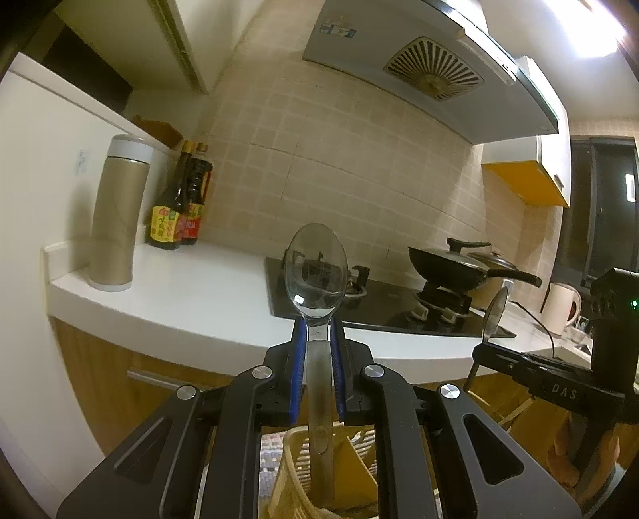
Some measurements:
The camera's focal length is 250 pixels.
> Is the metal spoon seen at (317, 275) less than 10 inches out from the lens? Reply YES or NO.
YES
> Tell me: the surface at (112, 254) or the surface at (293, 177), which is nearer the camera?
The surface at (112, 254)
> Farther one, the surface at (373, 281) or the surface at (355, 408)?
The surface at (373, 281)
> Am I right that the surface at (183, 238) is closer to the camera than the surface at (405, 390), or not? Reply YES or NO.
NO
